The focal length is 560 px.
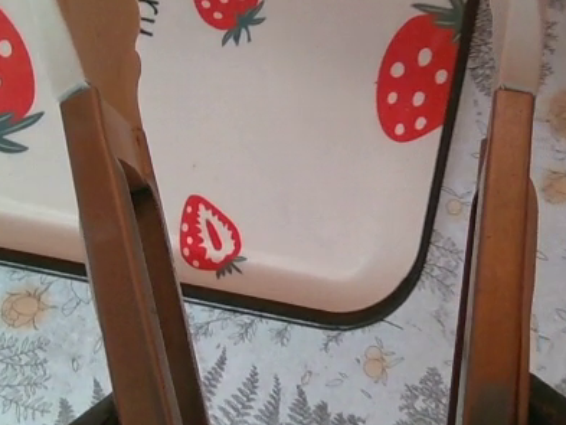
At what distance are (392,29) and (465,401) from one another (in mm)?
246

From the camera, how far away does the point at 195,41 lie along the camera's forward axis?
287mm

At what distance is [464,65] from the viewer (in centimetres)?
28.4

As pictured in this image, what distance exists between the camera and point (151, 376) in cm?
7.7

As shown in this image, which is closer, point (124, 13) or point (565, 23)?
point (124, 13)

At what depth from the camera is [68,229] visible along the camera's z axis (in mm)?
284

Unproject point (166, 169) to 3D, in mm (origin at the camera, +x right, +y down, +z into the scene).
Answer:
(-58, -22, 286)

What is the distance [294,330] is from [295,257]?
0.038 meters

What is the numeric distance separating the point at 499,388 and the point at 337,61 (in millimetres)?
235

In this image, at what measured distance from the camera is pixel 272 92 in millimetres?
287

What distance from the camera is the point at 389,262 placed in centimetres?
28.5

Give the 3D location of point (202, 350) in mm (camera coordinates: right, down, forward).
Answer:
(-41, 71, 290)

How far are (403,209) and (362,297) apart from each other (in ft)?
0.164

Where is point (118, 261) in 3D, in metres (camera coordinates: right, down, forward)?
(-0.024, 0.007, 0.082)

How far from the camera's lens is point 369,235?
28.7 cm

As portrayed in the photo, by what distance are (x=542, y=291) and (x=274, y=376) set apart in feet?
0.488

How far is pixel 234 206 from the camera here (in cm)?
28.6

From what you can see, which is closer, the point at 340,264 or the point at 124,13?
the point at 124,13

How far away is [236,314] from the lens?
0.290 metres

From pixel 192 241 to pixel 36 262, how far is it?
0.241 ft
